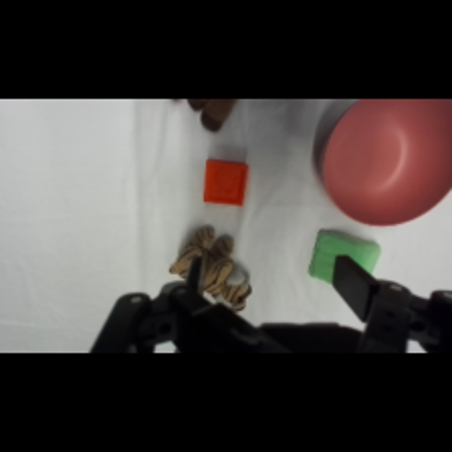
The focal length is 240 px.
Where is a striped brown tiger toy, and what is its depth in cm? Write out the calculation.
Position in the image: (222, 279)
Endpoints: (186, 246), (247, 283)
Span in pixels = √((247 − 186)² + (283 − 246)²) = 71 px
Physical span ≈ 11.1 cm
Depth = focal length × physical span ÷ span in pixels = 240 × 11.1 ÷ 71 = 37.5 cm
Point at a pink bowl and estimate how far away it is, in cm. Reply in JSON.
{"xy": [388, 162], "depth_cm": 36.4}
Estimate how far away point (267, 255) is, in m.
0.42
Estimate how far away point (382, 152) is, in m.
0.36
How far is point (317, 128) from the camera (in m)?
0.35
